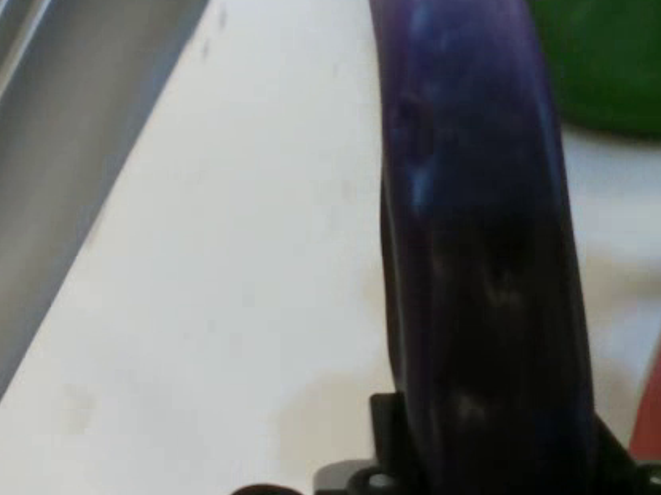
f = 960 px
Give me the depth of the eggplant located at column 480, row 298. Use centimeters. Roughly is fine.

15

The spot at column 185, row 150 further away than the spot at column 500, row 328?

yep

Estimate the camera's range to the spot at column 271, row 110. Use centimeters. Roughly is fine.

42

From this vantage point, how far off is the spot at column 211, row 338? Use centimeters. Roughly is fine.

42

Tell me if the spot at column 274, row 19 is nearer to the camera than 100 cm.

yep

